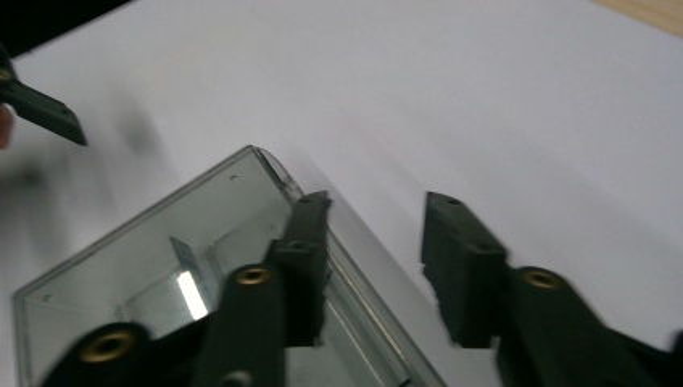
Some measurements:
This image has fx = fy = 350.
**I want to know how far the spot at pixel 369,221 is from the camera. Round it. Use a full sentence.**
The spot at pixel 369,221 sits 19cm from the camera.

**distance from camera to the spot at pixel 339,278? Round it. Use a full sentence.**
The distance between the camera and the spot at pixel 339,278 comes out to 18cm.

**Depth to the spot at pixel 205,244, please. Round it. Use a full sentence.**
In this image, the depth of the spot at pixel 205,244 is roughly 20cm.

